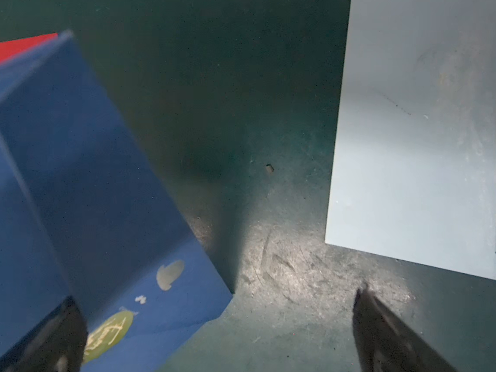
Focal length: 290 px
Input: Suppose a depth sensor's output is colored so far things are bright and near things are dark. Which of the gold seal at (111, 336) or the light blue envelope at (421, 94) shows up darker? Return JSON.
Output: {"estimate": "the gold seal"}
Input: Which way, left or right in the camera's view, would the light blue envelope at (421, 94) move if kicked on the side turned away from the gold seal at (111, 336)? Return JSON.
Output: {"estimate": "left"}
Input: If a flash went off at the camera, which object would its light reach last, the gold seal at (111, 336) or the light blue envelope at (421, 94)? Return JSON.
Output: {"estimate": "the light blue envelope"}
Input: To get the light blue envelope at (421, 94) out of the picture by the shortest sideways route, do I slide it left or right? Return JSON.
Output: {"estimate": "right"}
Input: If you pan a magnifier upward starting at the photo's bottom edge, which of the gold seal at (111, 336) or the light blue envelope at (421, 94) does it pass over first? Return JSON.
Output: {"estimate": "the gold seal"}
